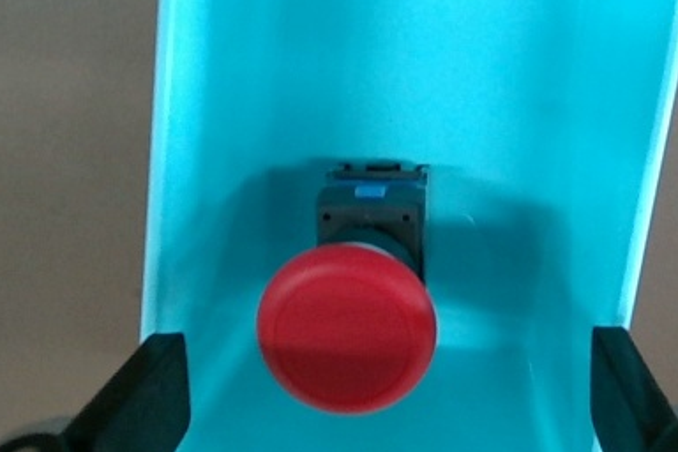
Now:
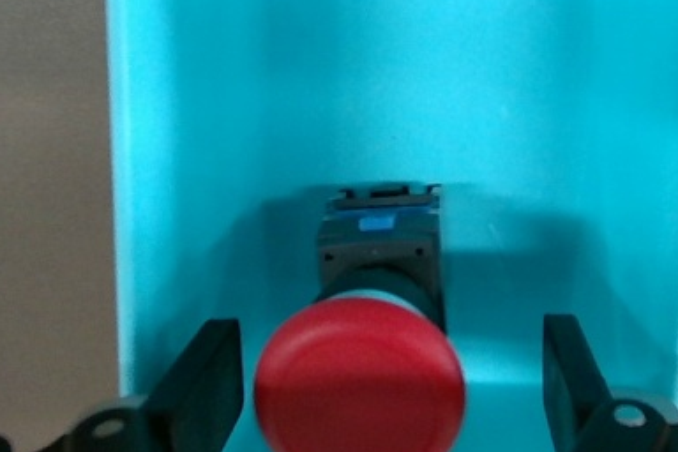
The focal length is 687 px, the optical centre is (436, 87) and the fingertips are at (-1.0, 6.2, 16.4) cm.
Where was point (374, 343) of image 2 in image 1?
[364, 285]
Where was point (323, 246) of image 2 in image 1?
[322, 207]
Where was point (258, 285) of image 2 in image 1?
[260, 241]
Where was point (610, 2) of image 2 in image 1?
[589, 16]
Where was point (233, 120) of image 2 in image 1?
[251, 93]
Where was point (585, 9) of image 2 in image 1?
[568, 20]
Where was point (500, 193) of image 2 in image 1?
[481, 177]
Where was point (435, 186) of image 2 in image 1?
[424, 166]
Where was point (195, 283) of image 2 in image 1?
[209, 227]
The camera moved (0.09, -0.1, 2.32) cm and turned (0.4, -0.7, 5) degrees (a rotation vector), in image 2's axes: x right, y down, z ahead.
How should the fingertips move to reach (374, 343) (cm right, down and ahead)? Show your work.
Match in image 1: (364, 285)
Lens distortion: small
Without the rotation = (364, 285) rotated by (-0.4, 0.7, -5) degrees = (390, 295)
Shift in y = 295 − 343 = -48 px
Pixels from centre = 295 − 87 = 208 px
Depth = (focal length × move down − pixels from centre × move ahead) / shift = (687 × (-0.1) − 208 × 2.32) / (-48) = (-68.7 − 482.56) / (-48) = -551.26 / (-48) = 11.5 cm
Right of the camera = (x − centre x) × depth / focal length = (374 − 436) × 11.5 / 687 = -1.0 cm
Down from the camera = (y − centre y) × depth / focal length = (343 − 87) × 11.5 / 687 = 4.3 cm
From the fingertips = (right, down, depth) − fingertips = (-1.0, 4.3, 11.5) − (-1.0, 6.2, 16.4) = (0.0, -1.9, -4.9) cm
Would the fingertips close on that exact spot? no
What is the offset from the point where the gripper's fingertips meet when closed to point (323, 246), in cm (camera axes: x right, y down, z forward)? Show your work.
Match in image 1: (322, 207)
Lens distortion: small
Without the rotation = (322, 207) rotated by (-0.4, 0.7, -5) degrees = (342, 221)
Shift in y = 221 − 246 = -25 px
Pixels from centre = 221 − 87 = 134 px
Depth = (focal length × move down − pixels from centre × move ahead) / shift = (687 × (-0.1) − 134 × 2.32) / (-25) = (-68.7 − 310.88) / (-25) = -379.58 / (-25) = 15.2 cm
Right of the camera = (x − centre x) × depth / focal length = (323 − 436) × 15.2 / 687 = -2.5 cm
Down from the camera = (y − centre y) × depth / focal length = (246 − 87) × 15.2 / 687 = 3.5 cm
From the fingertips = (right, down, depth) − fingertips = (-2.5, 3.5, 15.2) − (-1.0, 6.2, 16.4) = (-1.5, -2.7, -1.2) cm
Would the fingertips close on that exact spot? no
